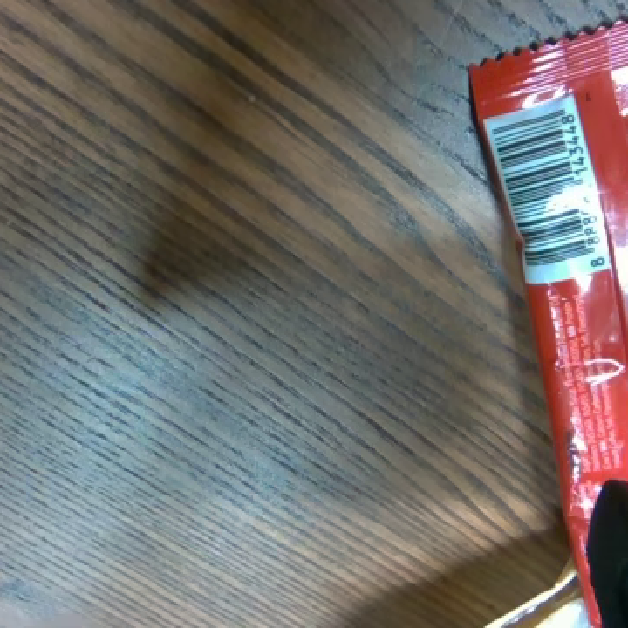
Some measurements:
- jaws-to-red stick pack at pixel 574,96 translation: 54 mm right, 63 mm up, 39 mm forward
